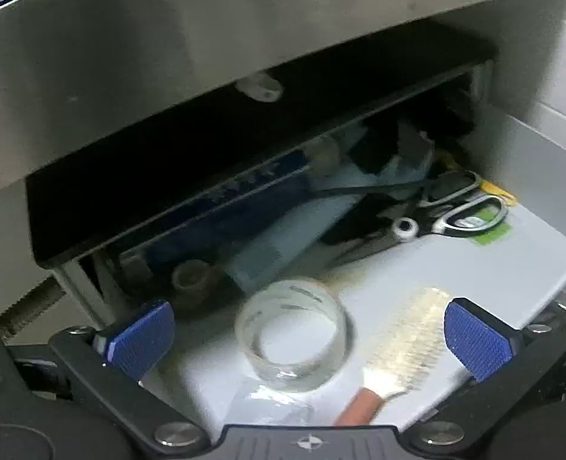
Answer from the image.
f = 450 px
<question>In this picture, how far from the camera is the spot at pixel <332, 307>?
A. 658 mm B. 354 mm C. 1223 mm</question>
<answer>B.</answer>
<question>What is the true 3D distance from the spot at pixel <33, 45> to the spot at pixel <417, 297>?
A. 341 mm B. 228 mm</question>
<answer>A.</answer>
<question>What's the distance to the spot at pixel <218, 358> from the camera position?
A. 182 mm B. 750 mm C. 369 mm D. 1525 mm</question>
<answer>C.</answer>
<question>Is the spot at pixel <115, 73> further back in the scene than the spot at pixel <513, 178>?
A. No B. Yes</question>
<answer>A.</answer>
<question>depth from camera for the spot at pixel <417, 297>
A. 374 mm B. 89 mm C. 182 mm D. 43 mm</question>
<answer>A.</answer>
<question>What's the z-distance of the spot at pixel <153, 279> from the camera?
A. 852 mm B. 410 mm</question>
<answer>B.</answer>
